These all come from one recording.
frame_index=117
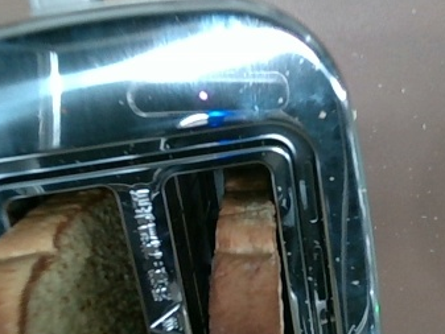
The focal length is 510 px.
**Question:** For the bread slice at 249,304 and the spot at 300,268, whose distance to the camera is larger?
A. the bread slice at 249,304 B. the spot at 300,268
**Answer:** B. the spot at 300,268

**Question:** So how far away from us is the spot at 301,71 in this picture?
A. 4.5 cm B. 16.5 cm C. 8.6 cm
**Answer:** B. 16.5 cm

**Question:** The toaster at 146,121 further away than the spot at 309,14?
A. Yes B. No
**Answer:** B. No

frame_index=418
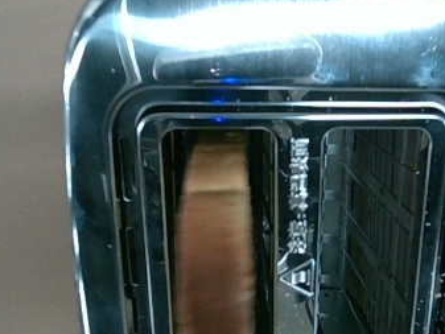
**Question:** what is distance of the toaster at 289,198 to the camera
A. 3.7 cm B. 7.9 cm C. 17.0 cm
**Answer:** C. 17.0 cm

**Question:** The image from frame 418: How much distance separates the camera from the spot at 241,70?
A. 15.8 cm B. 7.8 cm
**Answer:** A. 15.8 cm

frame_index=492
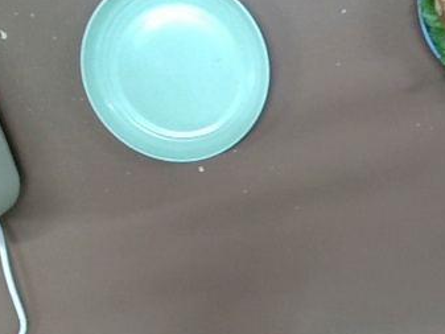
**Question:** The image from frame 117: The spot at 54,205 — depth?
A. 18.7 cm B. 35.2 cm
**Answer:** A. 18.7 cm

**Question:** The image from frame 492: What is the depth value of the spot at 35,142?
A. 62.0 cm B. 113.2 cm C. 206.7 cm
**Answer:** A. 62.0 cm

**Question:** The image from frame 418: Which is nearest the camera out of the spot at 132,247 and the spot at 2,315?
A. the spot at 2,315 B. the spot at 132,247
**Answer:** B. the spot at 132,247

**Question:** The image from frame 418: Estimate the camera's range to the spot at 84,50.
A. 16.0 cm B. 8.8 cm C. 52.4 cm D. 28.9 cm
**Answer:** A. 16.0 cm

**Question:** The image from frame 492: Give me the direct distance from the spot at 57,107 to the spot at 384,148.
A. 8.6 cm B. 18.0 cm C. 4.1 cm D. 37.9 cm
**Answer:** D. 37.9 cm

